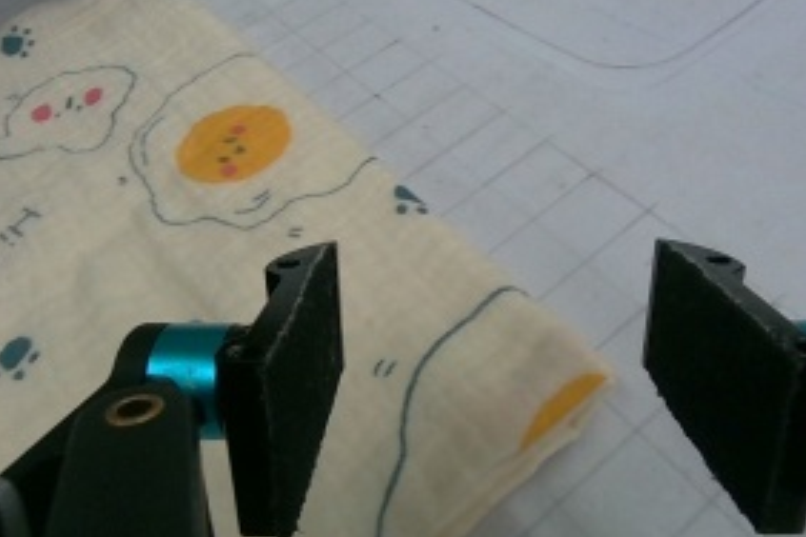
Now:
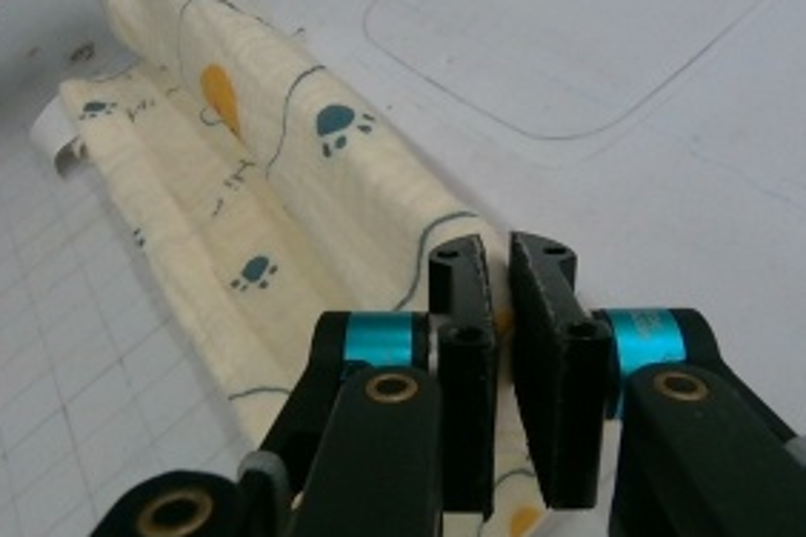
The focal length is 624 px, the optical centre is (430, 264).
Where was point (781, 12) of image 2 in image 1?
out of view
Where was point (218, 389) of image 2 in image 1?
moved
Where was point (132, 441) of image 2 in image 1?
hidden
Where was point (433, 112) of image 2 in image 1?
[484, 36]
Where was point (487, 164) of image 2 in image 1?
[547, 85]
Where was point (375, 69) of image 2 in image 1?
out of view
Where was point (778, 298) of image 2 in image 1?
out of view
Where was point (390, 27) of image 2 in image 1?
out of view
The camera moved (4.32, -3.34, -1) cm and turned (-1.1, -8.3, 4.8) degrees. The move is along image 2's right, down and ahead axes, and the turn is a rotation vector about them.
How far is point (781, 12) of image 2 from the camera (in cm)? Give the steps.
In image 1: out of view, so can't triangulate
Estimated depth ≈ 19.6 cm
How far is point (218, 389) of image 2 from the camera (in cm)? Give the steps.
In image 1: it moved, so can't triangulate
Estimated depth ≈ 19.0 cm
